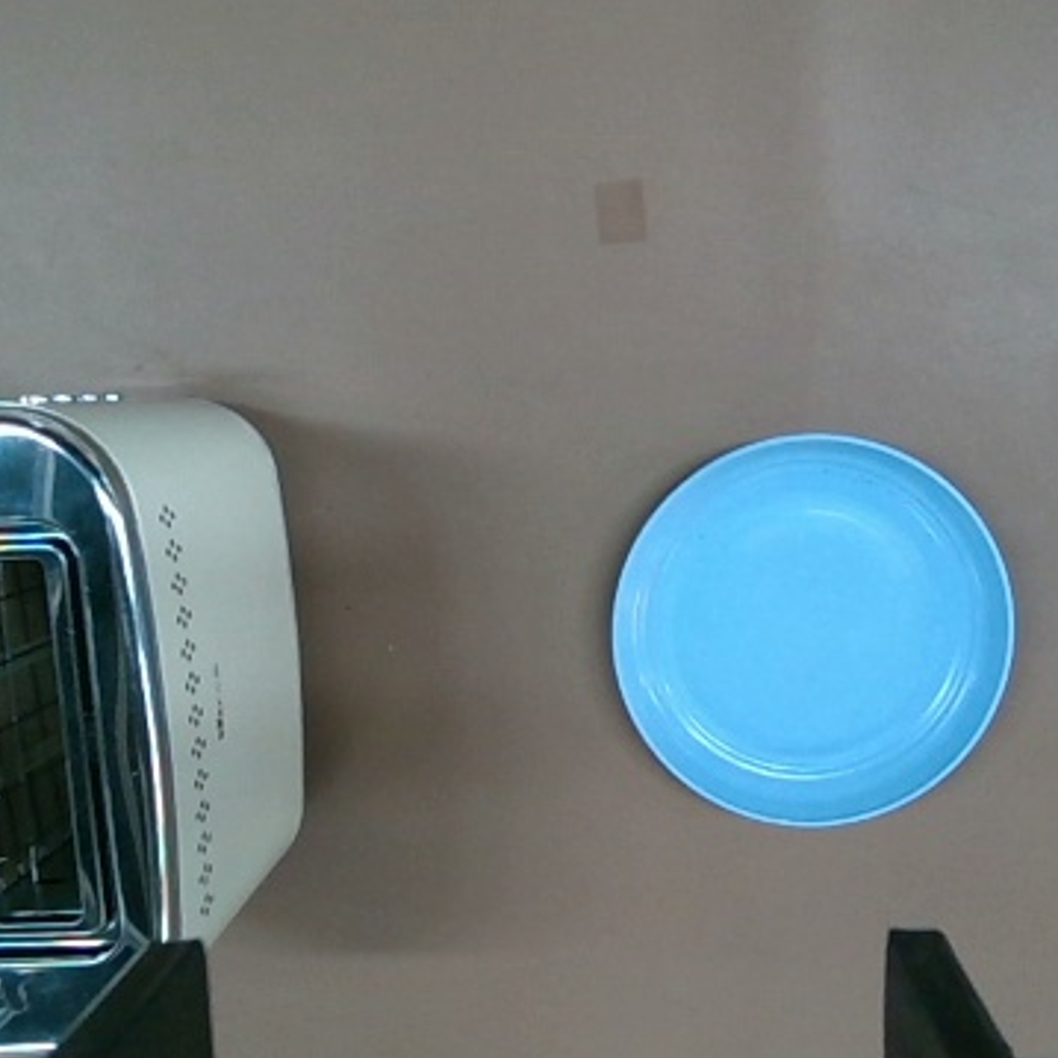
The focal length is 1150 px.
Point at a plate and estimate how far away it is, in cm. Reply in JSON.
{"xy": [811, 611], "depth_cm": 57.9}
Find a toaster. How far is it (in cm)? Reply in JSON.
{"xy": [78, 546], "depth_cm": 40.4}
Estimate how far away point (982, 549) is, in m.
0.560
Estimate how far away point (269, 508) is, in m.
0.551
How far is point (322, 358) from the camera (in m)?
0.574
